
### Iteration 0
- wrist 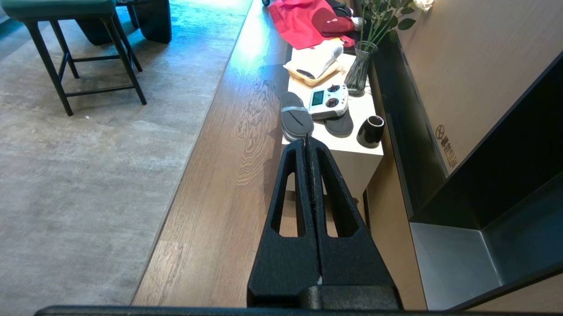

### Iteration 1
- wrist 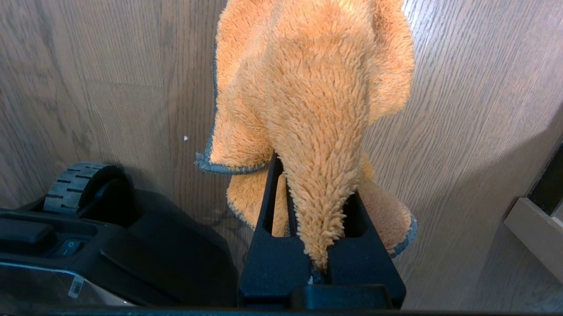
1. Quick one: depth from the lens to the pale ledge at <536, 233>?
43.3 cm
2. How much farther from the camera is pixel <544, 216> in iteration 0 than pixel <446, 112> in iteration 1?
36.8 cm
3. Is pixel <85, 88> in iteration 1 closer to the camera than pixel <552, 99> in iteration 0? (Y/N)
Y
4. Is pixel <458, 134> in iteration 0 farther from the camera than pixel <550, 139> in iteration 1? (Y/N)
Y
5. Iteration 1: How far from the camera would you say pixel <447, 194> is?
50.3 cm
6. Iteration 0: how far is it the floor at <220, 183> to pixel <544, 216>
120.9 cm
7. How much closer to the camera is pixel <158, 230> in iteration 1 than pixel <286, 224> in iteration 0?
80.9 cm
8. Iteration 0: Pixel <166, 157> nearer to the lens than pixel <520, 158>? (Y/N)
N
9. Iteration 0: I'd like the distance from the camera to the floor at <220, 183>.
138.1 cm
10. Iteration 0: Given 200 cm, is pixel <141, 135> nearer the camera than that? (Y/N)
Y
